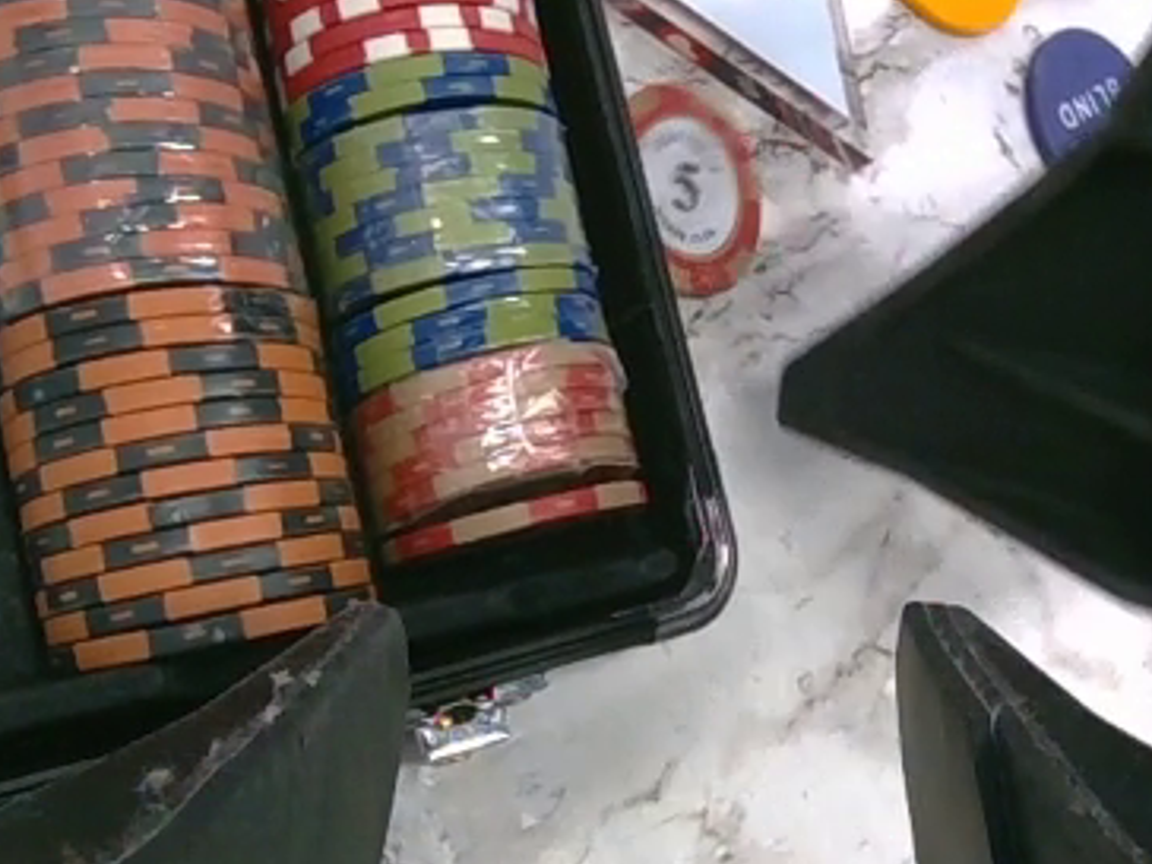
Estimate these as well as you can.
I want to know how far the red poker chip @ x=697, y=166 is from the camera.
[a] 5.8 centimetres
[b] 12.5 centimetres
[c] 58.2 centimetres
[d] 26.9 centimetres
[d] 26.9 centimetres
